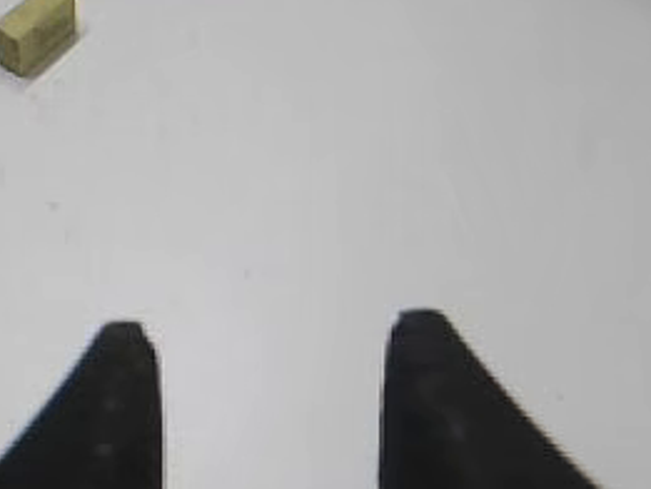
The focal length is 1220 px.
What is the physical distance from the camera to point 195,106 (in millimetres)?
437

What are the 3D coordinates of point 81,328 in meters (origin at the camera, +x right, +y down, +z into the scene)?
(-0.076, 0.026, 0.383)

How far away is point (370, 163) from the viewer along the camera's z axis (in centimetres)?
43.0

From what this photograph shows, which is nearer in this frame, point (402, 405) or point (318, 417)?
point (402, 405)

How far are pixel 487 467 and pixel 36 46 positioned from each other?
14.58 inches

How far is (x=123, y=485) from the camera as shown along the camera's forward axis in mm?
94

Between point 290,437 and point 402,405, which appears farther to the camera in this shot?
point 290,437

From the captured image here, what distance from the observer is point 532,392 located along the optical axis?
0.385 meters

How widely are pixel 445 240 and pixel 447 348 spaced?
0.995 ft

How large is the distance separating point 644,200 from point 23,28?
226 mm

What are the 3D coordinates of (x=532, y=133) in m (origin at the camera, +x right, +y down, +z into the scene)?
(0.075, -0.040, 0.444)

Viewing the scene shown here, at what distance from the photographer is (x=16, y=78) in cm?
43.6

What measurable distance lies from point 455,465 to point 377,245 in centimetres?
31.9

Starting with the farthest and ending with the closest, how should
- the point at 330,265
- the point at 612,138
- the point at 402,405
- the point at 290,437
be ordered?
the point at 612,138
the point at 330,265
the point at 290,437
the point at 402,405

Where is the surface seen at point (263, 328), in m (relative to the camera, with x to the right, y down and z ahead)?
(-0.020, 0.026, 0.389)

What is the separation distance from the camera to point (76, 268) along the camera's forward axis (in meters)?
0.395

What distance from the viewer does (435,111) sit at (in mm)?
446

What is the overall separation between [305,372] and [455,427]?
286mm

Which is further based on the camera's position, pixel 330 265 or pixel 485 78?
pixel 485 78

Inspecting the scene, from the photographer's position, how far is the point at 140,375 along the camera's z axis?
105 mm

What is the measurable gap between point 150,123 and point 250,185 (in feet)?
0.146

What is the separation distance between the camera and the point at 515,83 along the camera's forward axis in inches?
18.04

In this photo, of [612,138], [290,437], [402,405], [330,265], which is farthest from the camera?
[612,138]
